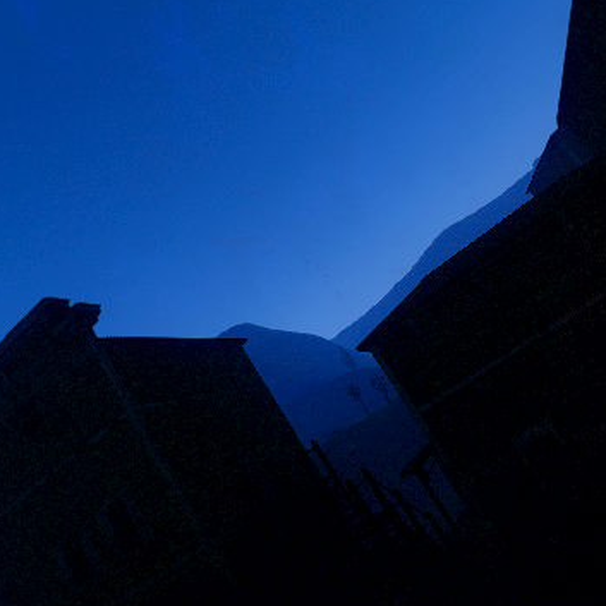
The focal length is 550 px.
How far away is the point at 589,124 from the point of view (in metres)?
19.1

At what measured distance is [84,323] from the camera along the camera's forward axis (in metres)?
14.6

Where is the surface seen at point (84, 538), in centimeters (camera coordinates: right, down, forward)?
(-605, 657, 1424)

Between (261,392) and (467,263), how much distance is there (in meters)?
10.3

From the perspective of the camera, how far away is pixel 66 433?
14.8 metres

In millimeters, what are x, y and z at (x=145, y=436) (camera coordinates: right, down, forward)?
(-4124, 3572, 13768)

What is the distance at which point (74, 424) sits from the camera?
48.2ft

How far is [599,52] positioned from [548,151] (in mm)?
18643

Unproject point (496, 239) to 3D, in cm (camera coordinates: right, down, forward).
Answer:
(452, -134, 1334)

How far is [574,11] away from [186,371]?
46.1 feet

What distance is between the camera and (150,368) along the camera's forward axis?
15.9 metres

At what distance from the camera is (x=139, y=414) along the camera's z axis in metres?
14.0

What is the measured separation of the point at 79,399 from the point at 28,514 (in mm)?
4011

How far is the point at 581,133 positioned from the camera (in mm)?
20440

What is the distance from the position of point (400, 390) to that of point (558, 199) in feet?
17.9

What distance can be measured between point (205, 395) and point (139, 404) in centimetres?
318

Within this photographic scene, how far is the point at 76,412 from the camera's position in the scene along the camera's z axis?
48.2ft

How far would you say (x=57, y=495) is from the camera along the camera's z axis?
1477cm
